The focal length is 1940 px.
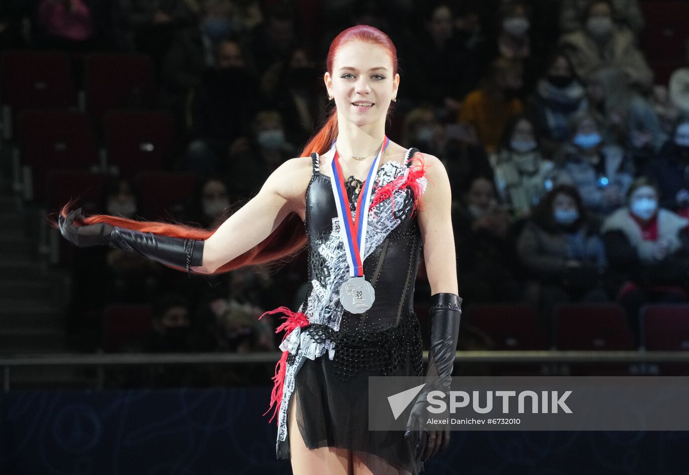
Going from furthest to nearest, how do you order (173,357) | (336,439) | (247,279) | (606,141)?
(606,141), (247,279), (173,357), (336,439)

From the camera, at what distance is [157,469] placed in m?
8.87

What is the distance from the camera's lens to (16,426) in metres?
8.92

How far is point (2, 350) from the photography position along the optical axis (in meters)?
12.4

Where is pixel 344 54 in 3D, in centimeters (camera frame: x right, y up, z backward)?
(0, 52, -551)

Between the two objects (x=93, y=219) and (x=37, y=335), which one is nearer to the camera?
(x=93, y=219)

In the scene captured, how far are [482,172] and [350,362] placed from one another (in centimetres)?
873

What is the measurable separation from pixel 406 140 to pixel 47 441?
18.8 feet

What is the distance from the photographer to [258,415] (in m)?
8.95

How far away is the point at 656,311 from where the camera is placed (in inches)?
481

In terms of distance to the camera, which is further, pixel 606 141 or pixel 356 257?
pixel 606 141

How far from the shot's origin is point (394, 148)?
18.7 feet

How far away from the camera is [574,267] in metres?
12.9

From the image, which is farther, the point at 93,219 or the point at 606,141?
the point at 606,141

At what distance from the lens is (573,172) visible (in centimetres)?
1440

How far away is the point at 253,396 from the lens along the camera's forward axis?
8984mm

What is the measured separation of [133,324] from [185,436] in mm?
2713

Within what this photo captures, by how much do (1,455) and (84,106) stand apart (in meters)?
6.61

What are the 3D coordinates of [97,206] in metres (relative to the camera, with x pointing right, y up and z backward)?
(-1.64, 0.20, -12.92)

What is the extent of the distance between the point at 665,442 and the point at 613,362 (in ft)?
1.54

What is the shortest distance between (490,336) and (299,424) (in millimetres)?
6690

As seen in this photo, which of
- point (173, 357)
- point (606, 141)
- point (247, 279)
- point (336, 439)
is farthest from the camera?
point (606, 141)

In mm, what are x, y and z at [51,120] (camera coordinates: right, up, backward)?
(-2082, 830, -13804)
